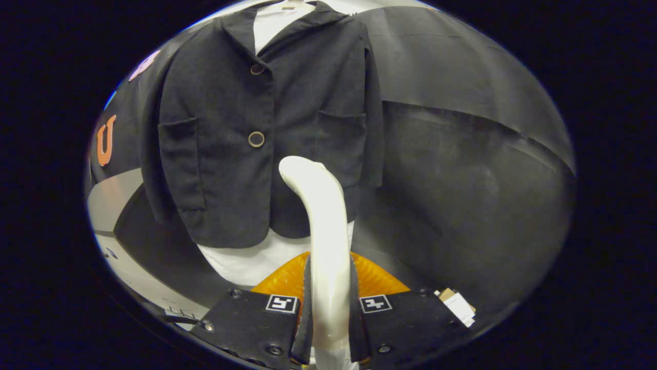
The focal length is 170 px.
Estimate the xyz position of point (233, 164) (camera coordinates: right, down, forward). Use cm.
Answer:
(-12.9, -3.4, 18.4)

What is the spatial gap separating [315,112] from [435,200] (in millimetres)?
416

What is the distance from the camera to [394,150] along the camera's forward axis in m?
0.476

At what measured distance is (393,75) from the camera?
37.1 cm

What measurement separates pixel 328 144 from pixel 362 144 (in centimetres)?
6.6

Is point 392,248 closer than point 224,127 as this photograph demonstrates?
No

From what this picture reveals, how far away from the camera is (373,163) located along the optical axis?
316mm

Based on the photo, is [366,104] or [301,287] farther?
[366,104]

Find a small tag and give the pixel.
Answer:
(458, 306)

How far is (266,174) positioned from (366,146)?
0.620ft

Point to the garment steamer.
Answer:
(321,216)

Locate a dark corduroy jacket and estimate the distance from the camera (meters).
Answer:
(267,118), 0.185 meters

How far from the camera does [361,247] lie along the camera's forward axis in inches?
31.15

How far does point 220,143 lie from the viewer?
167 millimetres

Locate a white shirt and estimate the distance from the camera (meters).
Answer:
[246, 259], 0.251 meters

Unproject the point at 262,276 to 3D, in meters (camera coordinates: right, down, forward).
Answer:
(-0.154, 0.222, 0.286)

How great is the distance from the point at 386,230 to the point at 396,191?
217 millimetres

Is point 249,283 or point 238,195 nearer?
point 238,195

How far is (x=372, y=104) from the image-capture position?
260 millimetres

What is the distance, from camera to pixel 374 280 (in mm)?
90

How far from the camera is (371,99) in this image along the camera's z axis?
256 mm
